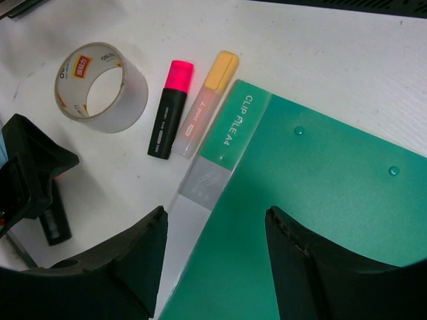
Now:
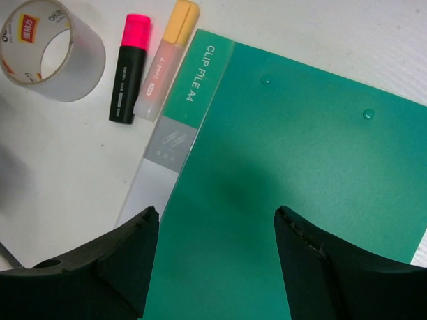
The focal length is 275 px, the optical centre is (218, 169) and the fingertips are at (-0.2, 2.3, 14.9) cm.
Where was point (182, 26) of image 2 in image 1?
[223, 75]
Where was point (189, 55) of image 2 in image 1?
[228, 102]
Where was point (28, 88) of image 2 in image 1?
[78, 121]
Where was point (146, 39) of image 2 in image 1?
[188, 83]
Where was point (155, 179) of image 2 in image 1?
[189, 215]
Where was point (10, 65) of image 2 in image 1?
[63, 99]
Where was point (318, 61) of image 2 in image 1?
[347, 117]
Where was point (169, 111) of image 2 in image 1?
[205, 152]
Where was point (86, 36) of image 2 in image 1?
[135, 78]
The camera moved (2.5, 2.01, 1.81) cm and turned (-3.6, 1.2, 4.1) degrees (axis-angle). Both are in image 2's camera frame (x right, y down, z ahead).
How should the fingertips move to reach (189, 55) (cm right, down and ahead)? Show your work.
Match in image 1: (228, 102)
Lens distortion: small
Corrected for the turn = (228, 102) rotated by (3.6, -1.2, -4.1) degrees = (217, 83)
Disparity in x = 217 - 189 = 28 px
Pixels from centre = 217 - 218 = -1 px
Depth = (focal length × move right - pixels from centre × move ahead) / disparity = (275 × 2.5 - (-1) × 1.81) / 28 = (687.5 - (-1.81)) / 28 = 689.31 / 28 = 24.6 cm
Right of the camera = (x - centre x) × depth / focal length = (189 - 218) × 24.6 / 275 = -2.6 cm
Down from the camera = (y - centre y) × depth / focal length = (55 - 169) × 24.6 / 275 = -10.2 cm
From the fingertips = (right, down, depth) - fingertips = (-2.6, -10.2, 24.6) - (-0.2, 2.3, 14.9) = (-2.4, -12.5, 9.7) cm
If I closed now, would that point be between the fingertips? no
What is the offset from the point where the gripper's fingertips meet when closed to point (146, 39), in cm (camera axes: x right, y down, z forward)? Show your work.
Match in image 1: (188, 83)
Lens distortion: small
Corrected for the turn = (188, 83) rotated by (3.6, -1.2, -4.1) degrees = (175, 66)
Disparity in x = 175 - 146 = 29 px
Pixels from centre = 175 - 218 = -43 px
Depth = (focal length × move right - pixels from centre × move ahead) / disparity = (275 × 2.5 - (-43) × 1.81) / 29 = (687.5 - (-77.83)) / 29 = 765.33 / 29 = 26.4 cm
Right of the camera = (x - centre x) × depth / focal length = (146 - 218) × 26.4 / 275 = -6.9 cm
Down from the camera = (y - centre y) × depth / focal length = (39 - 169) × 26.4 / 275 = -12.5 cm
From the fingertips = (right, down, depth) - fingertips = (-6.9, -12.5, 26.4) - (-0.2, 2.3, 14.9) = (-6.7, -14.8, 11.5) cm
If I closed now, would that point be between the fingertips? no
